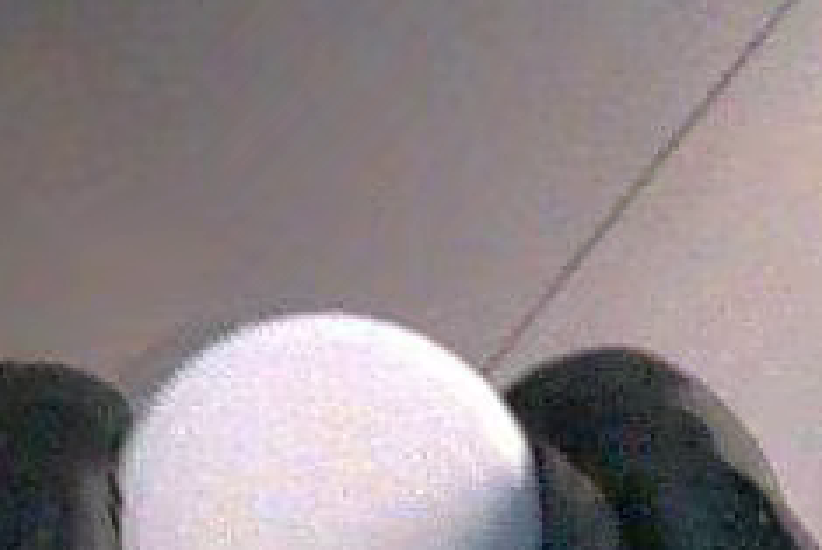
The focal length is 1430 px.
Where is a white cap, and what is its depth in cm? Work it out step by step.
Location: (330, 481)
Edges: (124, 535), (536, 535)
Size in the image = 536 - 124 = 412 px
Actual size ≈ 2.5 cm
Distance = focal length · actual size / size in the image = 1430 · 2.5 / 412 = 8.7 cm
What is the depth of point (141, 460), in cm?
8.8
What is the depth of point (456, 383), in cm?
8.6
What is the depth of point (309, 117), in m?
0.64
